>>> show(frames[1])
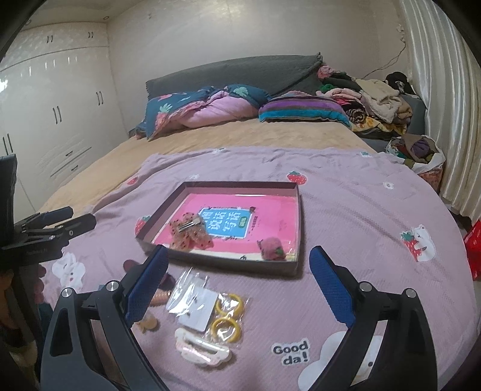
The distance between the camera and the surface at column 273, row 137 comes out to 85cm.
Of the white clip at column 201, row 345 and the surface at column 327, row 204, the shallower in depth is the white clip at column 201, row 345.
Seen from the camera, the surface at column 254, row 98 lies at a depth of 122cm.
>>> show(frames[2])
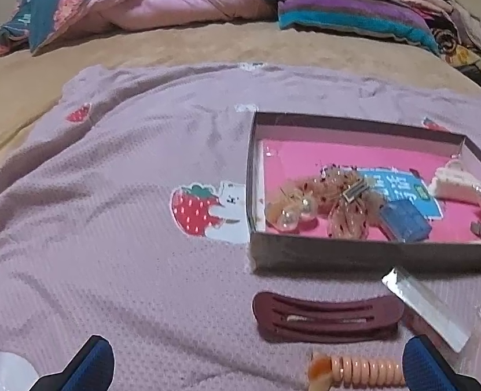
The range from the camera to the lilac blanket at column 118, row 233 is 30cm.
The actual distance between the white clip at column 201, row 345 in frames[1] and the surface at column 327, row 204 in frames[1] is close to 36cm.
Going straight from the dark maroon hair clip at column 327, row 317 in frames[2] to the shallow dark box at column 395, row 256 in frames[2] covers 8cm.
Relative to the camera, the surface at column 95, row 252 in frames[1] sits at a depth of 34cm.
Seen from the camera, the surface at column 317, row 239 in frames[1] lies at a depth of 31cm.
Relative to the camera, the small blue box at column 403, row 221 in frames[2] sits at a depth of 28cm.
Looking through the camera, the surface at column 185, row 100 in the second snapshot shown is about 53cm away.
